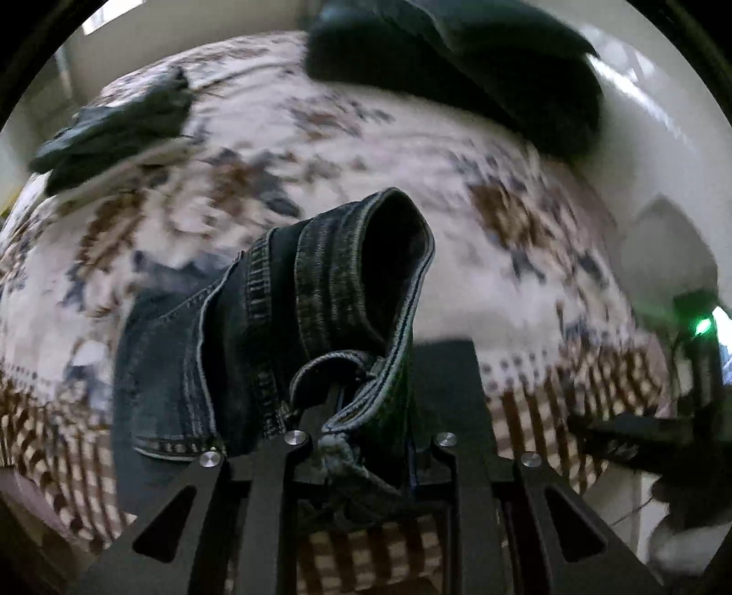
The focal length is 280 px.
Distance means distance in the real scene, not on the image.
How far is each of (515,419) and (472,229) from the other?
0.989ft

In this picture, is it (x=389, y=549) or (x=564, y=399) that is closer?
(x=389, y=549)

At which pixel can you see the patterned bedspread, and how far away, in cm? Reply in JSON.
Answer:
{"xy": [320, 147], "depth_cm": 47.2}

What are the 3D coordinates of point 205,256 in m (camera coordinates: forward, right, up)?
(0.343, -0.229, 0.073)

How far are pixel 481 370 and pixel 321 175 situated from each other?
39.1cm

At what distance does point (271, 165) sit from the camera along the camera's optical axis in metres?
0.432

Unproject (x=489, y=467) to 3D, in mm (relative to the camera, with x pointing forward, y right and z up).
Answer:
(65, 34, -45)

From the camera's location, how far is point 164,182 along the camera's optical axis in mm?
394

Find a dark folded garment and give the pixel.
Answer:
(118, 128)

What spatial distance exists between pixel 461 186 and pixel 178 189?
526 millimetres

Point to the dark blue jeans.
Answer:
(330, 293)

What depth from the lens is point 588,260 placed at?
45.3cm

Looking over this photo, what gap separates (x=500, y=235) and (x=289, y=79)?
77.4cm

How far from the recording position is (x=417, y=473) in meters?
0.066

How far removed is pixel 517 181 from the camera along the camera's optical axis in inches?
20.83

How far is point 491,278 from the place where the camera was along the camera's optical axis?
38.9cm

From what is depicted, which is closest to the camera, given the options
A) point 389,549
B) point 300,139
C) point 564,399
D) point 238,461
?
point 238,461

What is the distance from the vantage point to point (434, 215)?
16.88 inches

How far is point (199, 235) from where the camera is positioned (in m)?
0.355

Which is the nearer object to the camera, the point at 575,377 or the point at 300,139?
the point at 575,377
